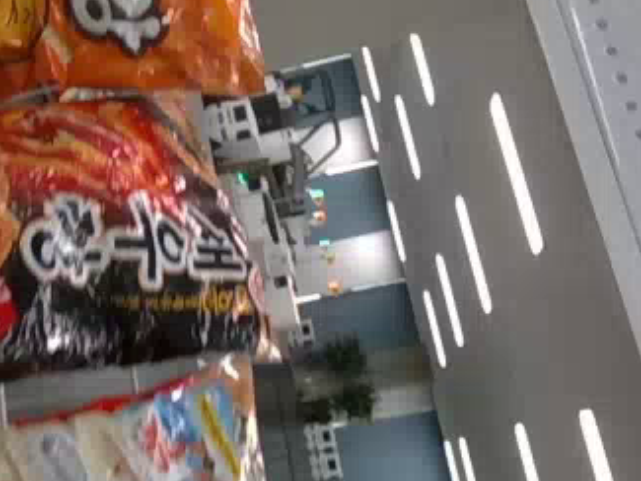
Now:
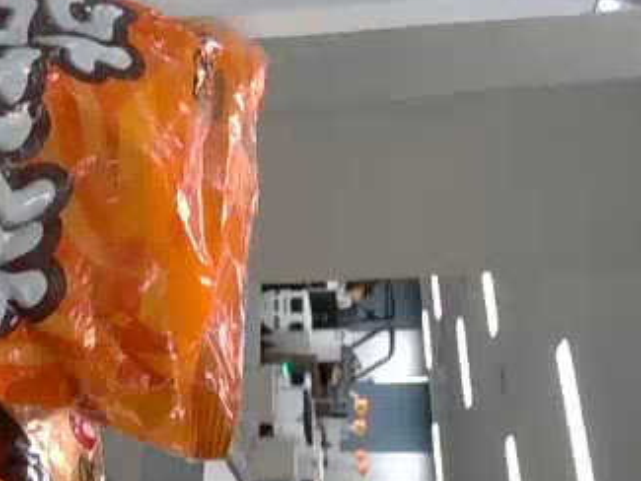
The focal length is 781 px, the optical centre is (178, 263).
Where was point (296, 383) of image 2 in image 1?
[254, 188]
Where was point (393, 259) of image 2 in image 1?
[325, 40]
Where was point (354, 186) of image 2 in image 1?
out of view
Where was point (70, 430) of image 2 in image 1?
[175, 108]
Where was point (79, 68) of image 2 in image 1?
out of view
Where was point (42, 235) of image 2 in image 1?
out of view
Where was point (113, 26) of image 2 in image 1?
out of view
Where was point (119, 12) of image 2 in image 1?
out of view
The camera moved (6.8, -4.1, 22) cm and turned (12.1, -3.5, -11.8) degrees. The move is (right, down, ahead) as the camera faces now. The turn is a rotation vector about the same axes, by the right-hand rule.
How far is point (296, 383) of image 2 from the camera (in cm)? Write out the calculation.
Match in image 1: (254, 188)
Lens distortion: small
With the camera's turn undone = (254, 188) rotated by (-12.1, 3.5, 11.8) degrees = (300, 375)
Shift in y = 375 - 383 = -8 px, too small to triangulate
Depth by eye ~ 849.5 cm
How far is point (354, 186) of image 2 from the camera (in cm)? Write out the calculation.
Match in image 1: out of view, so can't triangulate
Depth by eye ~ 187.7 cm
